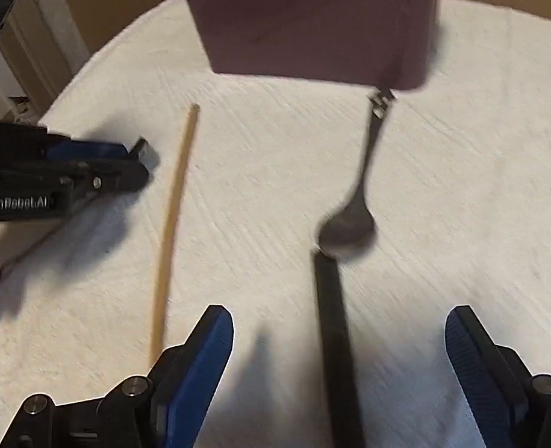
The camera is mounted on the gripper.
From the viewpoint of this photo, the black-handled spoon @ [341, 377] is 14.0cm away.
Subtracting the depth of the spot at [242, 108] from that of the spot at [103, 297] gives -6.5cm.
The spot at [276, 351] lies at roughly 15.4cm from the camera.
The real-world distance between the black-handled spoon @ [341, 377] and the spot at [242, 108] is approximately 19.0cm.
